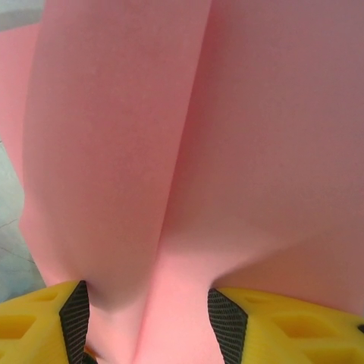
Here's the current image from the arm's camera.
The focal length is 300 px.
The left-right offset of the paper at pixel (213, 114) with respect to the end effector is 1.2 cm right.
